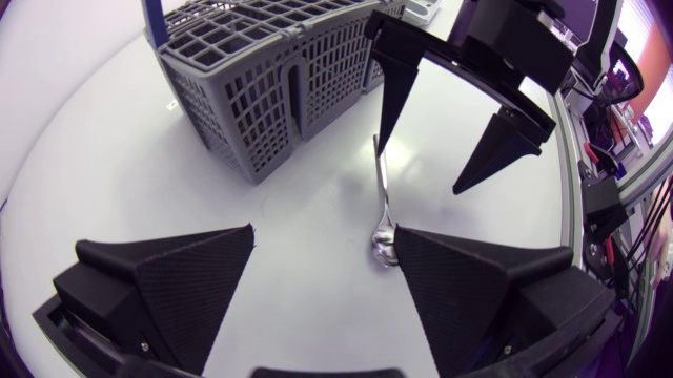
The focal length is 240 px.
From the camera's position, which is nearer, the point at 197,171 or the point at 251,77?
the point at 251,77

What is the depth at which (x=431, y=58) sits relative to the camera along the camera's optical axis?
0.431 feet

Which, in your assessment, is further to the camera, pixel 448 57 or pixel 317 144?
pixel 317 144

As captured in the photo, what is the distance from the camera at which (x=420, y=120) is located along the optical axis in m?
0.248

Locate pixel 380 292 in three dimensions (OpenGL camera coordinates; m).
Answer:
(0.040, -0.090, -0.158)

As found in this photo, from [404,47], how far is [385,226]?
13.2cm

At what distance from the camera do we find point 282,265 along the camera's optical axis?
0.543 feet

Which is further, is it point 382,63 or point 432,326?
point 382,63

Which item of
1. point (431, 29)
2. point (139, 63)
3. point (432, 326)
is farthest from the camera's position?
point (431, 29)

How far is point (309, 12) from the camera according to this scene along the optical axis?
13.7 centimetres

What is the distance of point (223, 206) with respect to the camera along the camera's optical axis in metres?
0.186

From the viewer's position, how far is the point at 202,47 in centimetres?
11.0

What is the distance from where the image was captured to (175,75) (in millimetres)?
129

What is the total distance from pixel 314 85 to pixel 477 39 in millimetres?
119

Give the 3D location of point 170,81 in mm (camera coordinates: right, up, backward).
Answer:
(-109, 63, -133)

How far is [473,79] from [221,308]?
0.607 ft

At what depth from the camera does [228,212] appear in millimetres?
184

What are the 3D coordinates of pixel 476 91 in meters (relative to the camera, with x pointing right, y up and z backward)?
(0.224, 0.119, -0.291)

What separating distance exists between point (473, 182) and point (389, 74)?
106mm

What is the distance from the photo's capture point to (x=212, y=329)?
64 mm

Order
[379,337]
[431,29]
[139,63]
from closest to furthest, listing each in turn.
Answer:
[379,337]
[139,63]
[431,29]

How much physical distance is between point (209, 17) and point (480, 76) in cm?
18.4

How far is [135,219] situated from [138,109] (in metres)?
0.167
